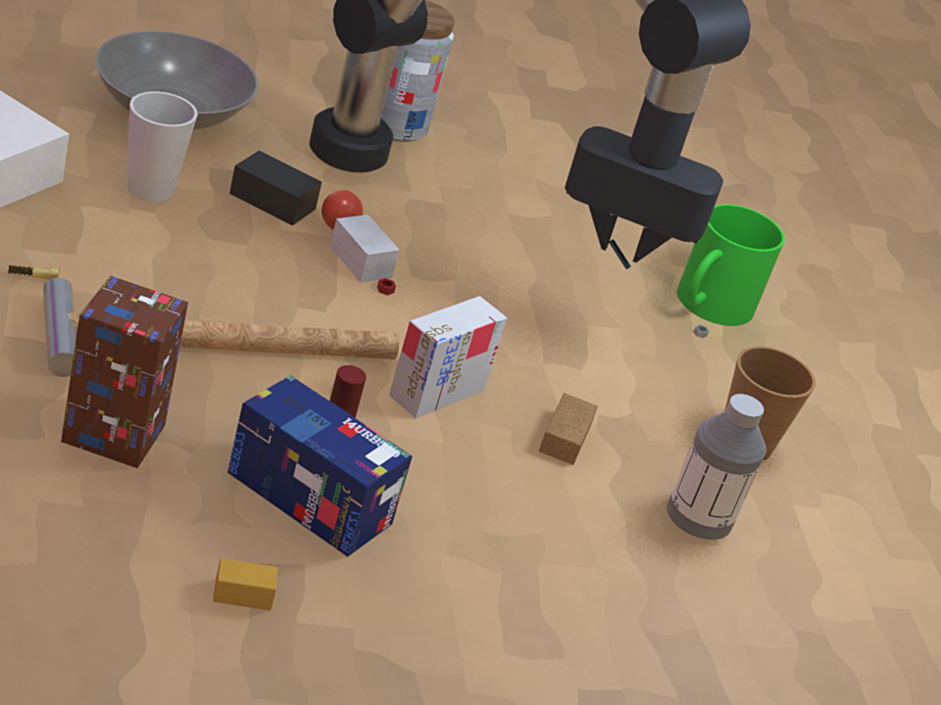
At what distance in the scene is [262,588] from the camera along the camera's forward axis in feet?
4.47

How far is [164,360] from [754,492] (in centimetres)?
56.7

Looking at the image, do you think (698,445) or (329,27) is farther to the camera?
(329,27)

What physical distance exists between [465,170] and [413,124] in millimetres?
78

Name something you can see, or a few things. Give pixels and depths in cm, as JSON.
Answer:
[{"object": "nut", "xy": [386, 286], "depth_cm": 175.8}, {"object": "hammer", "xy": [216, 335], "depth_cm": 160.6}]

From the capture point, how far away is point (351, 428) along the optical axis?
57.29 inches

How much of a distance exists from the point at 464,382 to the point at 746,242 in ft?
1.40

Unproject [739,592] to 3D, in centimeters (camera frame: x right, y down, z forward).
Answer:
(23.1, 20.6, 153.0)

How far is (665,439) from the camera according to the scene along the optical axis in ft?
5.52

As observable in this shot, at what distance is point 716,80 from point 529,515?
3.240 feet

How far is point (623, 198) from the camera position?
1.65 meters

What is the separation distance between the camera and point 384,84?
6.230 ft

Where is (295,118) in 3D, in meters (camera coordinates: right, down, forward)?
(-0.196, -0.262, 1.997)

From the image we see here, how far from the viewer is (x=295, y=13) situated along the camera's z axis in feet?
7.24

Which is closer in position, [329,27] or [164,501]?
[164,501]

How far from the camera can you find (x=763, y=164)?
218.9 centimetres

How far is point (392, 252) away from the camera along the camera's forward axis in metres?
1.76

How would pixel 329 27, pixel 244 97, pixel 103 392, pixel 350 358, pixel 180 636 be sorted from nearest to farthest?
1. pixel 180 636
2. pixel 103 392
3. pixel 350 358
4. pixel 244 97
5. pixel 329 27
